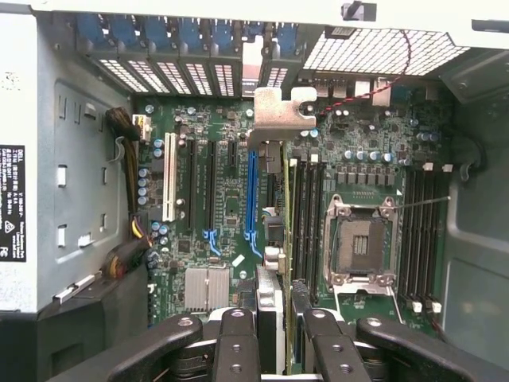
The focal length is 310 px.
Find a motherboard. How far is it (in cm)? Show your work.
Pixel: (209, 202)
Opposite edges: (138, 200), (446, 210)
Size in pixels = sqrt((446 - 138)^2 + (210 - 200)^2) = 308 px
True size: about 31.9 cm
Depth = focal length * true size / size in pixels = 310 * 31.9 / 308 = 32.1 cm
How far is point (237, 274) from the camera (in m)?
0.32
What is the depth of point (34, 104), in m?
0.17
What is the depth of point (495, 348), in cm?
26.2
